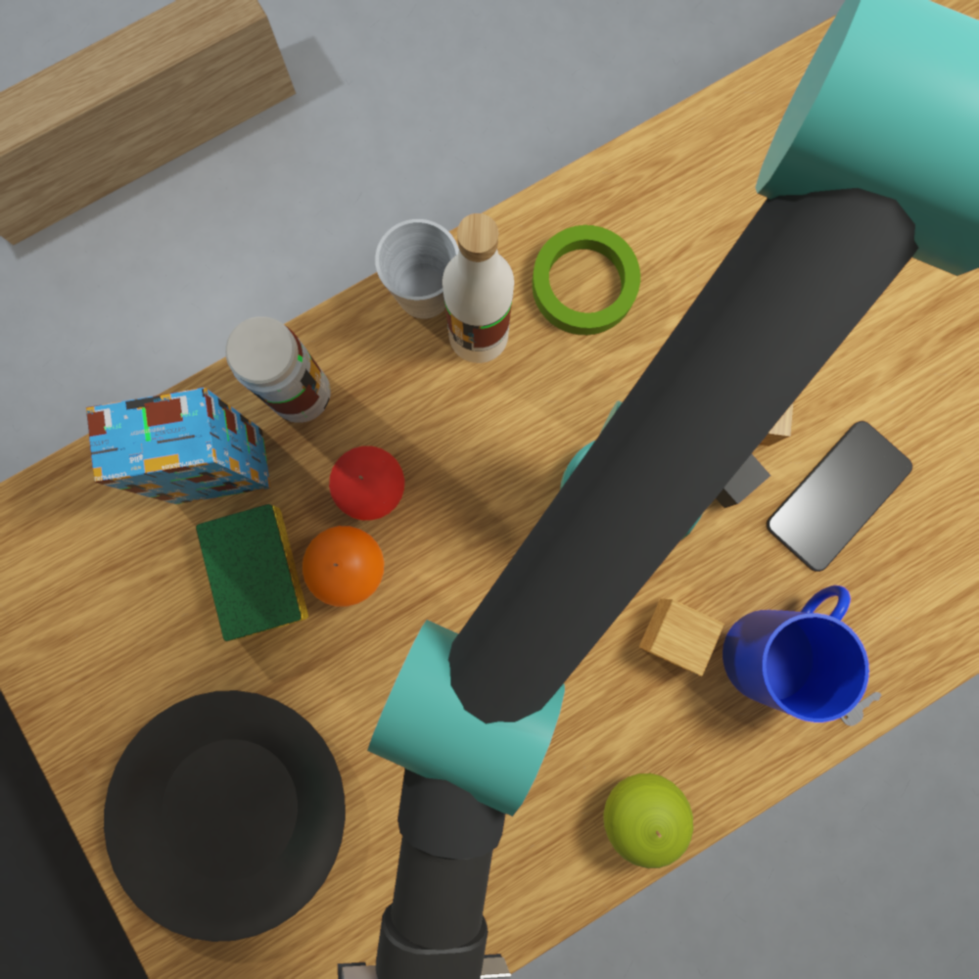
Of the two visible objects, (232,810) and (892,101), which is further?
(232,810)

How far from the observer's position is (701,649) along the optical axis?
0.713 metres

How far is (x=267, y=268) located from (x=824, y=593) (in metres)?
1.443

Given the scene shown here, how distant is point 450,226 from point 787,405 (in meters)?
1.560

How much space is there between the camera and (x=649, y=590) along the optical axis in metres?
0.770

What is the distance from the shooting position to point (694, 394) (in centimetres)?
33.8

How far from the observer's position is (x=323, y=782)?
0.731m

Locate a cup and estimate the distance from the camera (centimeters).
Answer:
(416,265), 79.6 centimeters

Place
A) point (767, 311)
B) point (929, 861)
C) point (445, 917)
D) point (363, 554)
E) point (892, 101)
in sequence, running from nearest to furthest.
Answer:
point (892, 101) → point (767, 311) → point (445, 917) → point (363, 554) → point (929, 861)

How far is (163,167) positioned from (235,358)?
4.647ft

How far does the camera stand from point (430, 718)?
1.378ft

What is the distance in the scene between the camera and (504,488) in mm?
781

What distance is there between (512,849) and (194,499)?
0.450m

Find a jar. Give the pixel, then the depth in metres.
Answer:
(277, 369), 0.640 metres

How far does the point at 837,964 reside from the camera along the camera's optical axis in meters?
1.600

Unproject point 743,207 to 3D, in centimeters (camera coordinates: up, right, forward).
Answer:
(29.3, 26.4, 82.0)

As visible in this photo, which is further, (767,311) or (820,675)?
(820,675)

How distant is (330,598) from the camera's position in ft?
2.332

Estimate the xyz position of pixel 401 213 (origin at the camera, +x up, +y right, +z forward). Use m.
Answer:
(0.624, -0.198, 1.786)
